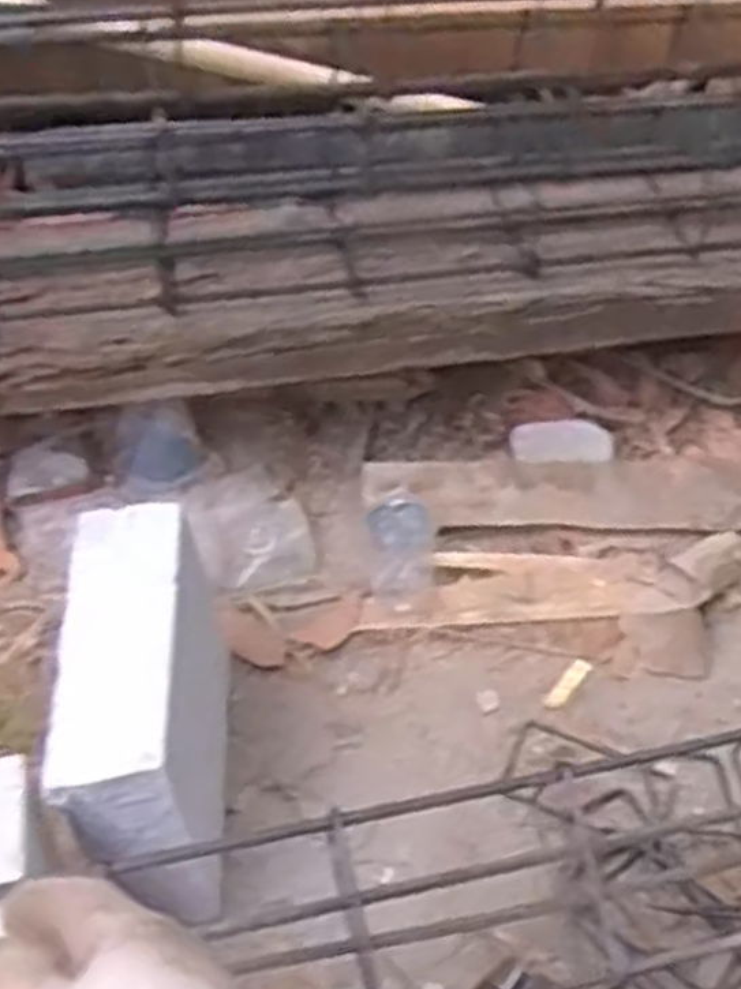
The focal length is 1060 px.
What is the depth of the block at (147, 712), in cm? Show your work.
Edge pixels: (171, 503), (155, 908)
Physical size ≈ 29.2 cm
Size in the image = √((171 - 155)² + (908 - 503)²) = 405 px
Depth = focal length · physical size / size in the image = 1060 · 29.2 / 405 = 76.4 cm
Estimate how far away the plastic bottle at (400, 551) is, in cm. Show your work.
Edge pixels: (397, 492), (407, 608)
Physical size ≈ 10.6 cm
Size in the image = √((407 - 397)² + (608 - 492)²) = 116 px
Depth = focal length · physical size / size in the image = 1060 · 10.6 / 116 = 96.9 cm
